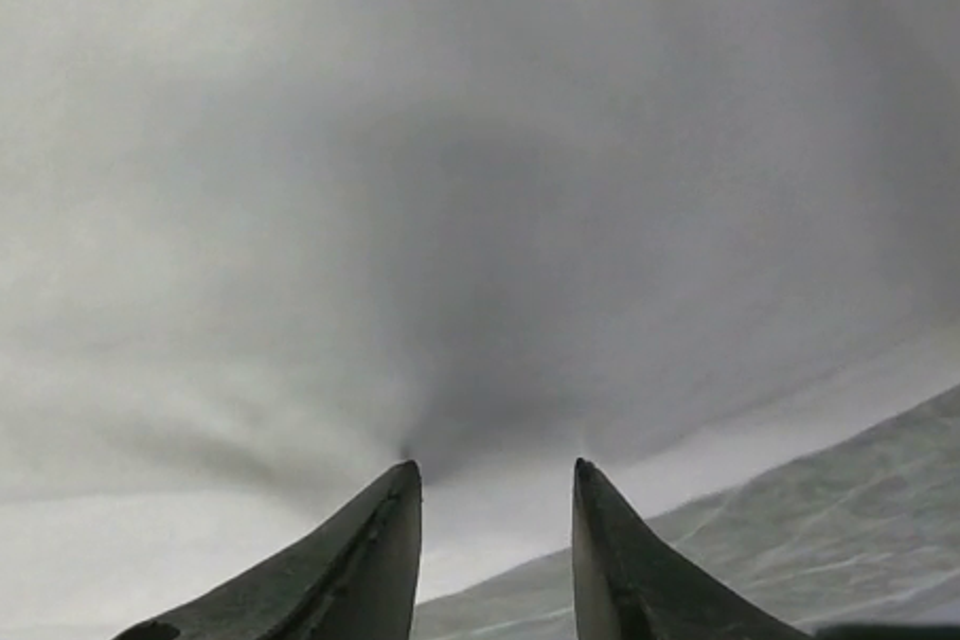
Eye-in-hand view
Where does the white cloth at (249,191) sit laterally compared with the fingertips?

2.6cm left

